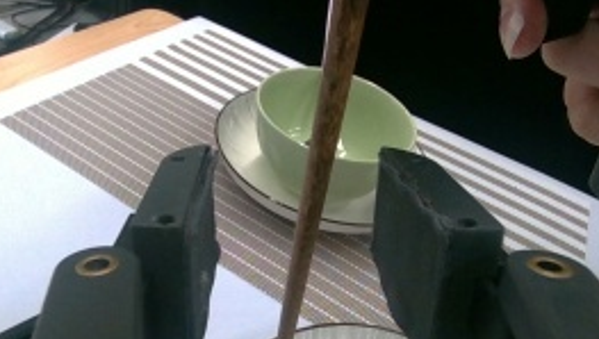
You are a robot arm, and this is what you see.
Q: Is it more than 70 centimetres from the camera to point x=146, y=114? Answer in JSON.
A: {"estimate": false}
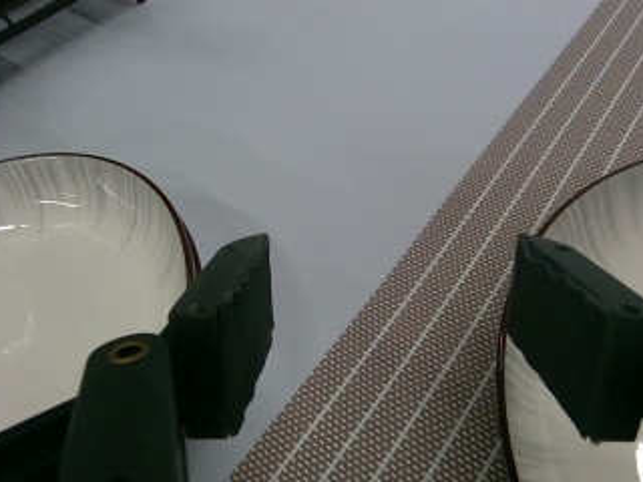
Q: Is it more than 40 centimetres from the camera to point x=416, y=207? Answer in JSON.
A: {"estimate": false}
